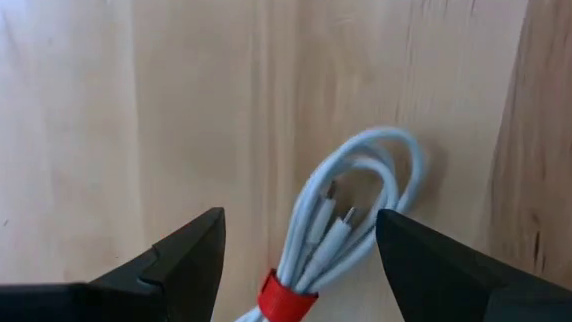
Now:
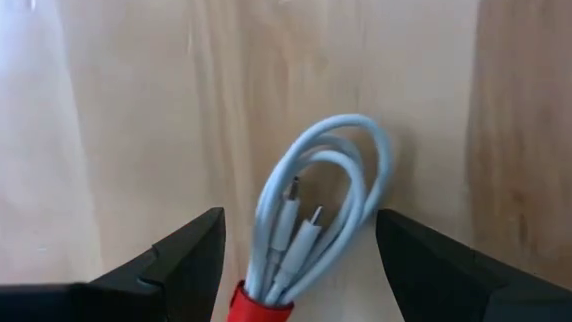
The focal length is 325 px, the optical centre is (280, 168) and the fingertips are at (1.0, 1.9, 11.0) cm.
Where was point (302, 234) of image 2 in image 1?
[334, 230]
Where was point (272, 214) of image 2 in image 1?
[310, 211]
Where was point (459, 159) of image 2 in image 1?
[485, 176]
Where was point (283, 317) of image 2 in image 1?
[308, 304]
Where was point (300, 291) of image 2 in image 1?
[326, 282]
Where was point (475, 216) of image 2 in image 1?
[493, 231]
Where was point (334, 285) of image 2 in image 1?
[358, 279]
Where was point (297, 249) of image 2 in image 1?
[328, 243]
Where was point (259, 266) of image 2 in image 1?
[292, 257]
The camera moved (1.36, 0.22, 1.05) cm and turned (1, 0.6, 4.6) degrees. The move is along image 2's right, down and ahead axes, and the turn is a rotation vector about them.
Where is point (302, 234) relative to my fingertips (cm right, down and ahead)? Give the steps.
Match in image 1: (334, 230)
Lens distortion: small
Corrected for the turn = (334, 230) rotated by (-1, -0.6, -4.6) degrees = (336, 231)
Shift in x = 336 − 302 = 34 px
Pixels from centre = 336 − 280 = 56 px
Depth = (focal length × move right − pixels from centre × move ahead) ÷ shift = (325 × 1.36 − 56 × 1.05) ÷ 34 = (442 − 58.8) ÷ 34 = 383.2 ÷ 34 = 11.3 cm
Right of the camera = (x − centre x) × depth ÷ focal length = (302 − 280) × 11.3 ÷ 325 = 0.8 cm
Down from the camera = (y − centre y) × depth ÷ focal length = (234 − 168) × 11.3 ÷ 325 = 2.3 cm
Offset = (right, down, depth) − fingertips = (0.8, 2.3, 11.3) − (1.0, 1.9, 11.0) = (-0.2, 0.4, 0.3) cm
Would closing now pinch that exact spot? yes
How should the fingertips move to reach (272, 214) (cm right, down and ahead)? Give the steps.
Match in image 1: (310, 211)
Lens distortion: small
Corrected for the turn = (310, 211) rotated by (-1, -0.6, -4.6) degrees = (310, 214)
Shift in x = 310 − 272 = 38 px
Pixels from centre = 310 − 280 = 30 px
Depth = (focal length × move right − pixels from centre × move ahead) ÷ shift = (325 × 1.36 − 30 × 1.05) ÷ 38 = (442 − 31.5) ÷ 38 = 410.5 ÷ 38 = 10.8 cm
Right of the camera = (x − centre x) × depth ÷ focal length = (272 − 280) × 10.8 ÷ 325 = -0.3 cm
Down from the camera = (y − centre y) × depth ÷ focal length = (214 − 168) × 10.8 ÷ 325 = 1.5 cm
Offset = (right, down, depth) − fingertips = (-0.3, 1.5, 10.8) − (1.0, 1.9, 11.0) = (-1.3, -0.4, -0.2) cm
Would closing now pinch that exact spot? yes
